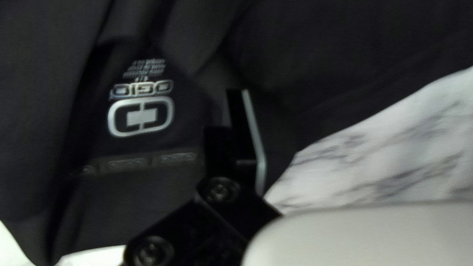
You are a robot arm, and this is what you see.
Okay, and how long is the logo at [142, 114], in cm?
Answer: 3.8 cm
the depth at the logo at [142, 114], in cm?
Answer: 26.2 cm
